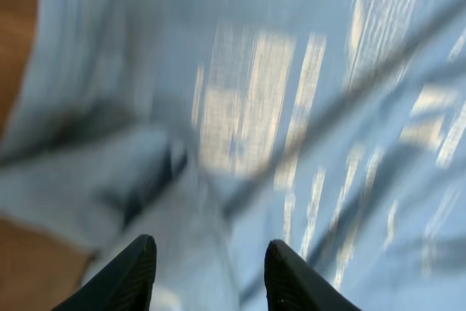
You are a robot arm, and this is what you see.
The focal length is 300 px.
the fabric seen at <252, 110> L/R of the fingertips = right
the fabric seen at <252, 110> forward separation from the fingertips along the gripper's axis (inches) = 4.4
